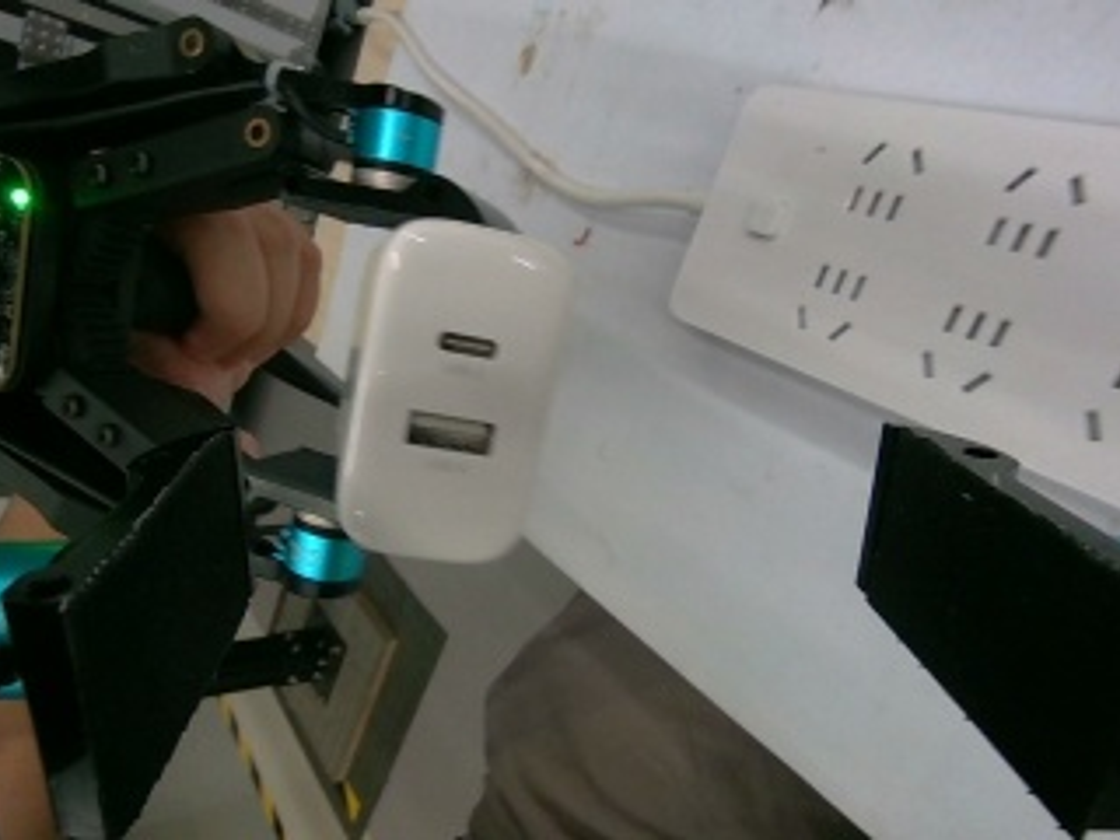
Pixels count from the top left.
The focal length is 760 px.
Q: In a mirrored copy of the camera image, which side of the power strip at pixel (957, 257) would the white charger appear on: right or left?
A. right
B. left
A: A
Q: If a function returns true when its first argument is nearer the camera, does `check(the white charger, the power strip)` return true?
A. no
B. yes
A: B
Q: Would the camera flash's light be weaker by the time it reached the white charger than at the power strip?
A. no
B. yes
A: A
Q: Imagine a barrier running down the right edge of the frame. Which would be nearer to it sideways, the white charger or the power strip?
A. the white charger
B. the power strip
A: B
